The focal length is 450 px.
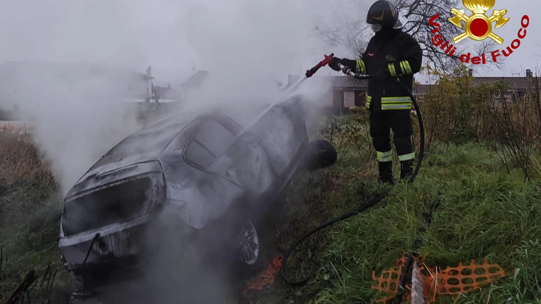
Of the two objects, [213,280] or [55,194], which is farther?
[55,194]

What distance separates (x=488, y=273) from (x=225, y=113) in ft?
10.0

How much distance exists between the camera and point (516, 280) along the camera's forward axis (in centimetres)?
271

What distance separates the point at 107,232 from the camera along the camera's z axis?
11.6ft

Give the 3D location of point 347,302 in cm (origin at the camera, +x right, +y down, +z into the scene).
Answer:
(56, 110, 325)

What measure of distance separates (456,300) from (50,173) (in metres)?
5.83

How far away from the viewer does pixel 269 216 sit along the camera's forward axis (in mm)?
4902

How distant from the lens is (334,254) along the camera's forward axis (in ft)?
12.9

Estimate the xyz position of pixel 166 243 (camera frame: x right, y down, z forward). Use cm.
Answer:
(-81, 72, 352)

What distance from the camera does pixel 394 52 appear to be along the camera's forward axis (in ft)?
15.5

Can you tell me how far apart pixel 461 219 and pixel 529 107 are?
11.8ft

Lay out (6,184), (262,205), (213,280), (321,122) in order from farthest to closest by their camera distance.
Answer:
(321,122)
(6,184)
(262,205)
(213,280)

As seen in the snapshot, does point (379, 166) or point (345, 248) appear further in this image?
point (379, 166)

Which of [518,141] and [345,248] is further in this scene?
[518,141]

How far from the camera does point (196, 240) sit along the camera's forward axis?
3.60 meters

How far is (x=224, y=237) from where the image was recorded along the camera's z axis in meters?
3.86

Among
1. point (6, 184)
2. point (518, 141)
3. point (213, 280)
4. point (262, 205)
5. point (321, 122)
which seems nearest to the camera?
point (213, 280)

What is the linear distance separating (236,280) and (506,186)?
2.54 meters

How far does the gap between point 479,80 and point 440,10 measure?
55.6 ft

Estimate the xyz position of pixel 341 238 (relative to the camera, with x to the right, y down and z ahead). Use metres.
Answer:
(0.64, 0.78, 4.05)

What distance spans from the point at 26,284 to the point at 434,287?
3.07 m

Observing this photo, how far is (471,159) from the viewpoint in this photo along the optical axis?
5930 millimetres

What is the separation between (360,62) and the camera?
5.05m
